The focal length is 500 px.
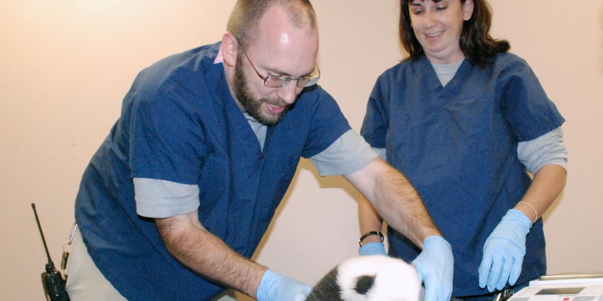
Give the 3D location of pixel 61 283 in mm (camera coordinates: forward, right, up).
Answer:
(1394, -672, -373)

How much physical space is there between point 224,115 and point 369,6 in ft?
3.68

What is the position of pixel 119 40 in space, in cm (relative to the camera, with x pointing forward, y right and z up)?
(224, -82, 50)

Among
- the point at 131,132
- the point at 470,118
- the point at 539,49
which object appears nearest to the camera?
the point at 131,132

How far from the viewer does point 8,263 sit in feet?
7.61

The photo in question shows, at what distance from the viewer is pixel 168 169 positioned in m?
1.19

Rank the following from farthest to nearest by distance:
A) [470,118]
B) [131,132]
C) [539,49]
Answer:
[539,49], [470,118], [131,132]

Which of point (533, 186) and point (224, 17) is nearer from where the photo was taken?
point (533, 186)

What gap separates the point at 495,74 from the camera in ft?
5.03

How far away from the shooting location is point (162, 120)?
1.22m

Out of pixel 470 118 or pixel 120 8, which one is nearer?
pixel 470 118

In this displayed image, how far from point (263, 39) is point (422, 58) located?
730mm

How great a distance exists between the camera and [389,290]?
3.02 ft

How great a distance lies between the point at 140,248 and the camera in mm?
1383

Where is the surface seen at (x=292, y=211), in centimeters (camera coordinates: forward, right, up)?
(225, -4, -28)

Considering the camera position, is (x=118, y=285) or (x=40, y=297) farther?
(x=40, y=297)

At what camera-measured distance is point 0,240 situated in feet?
7.59

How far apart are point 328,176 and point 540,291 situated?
46.4 inches

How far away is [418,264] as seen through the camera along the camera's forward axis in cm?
120

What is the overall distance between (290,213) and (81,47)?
1207mm

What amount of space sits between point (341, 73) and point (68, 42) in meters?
1.24

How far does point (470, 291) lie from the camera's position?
1.44 meters

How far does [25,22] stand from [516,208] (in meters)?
2.19
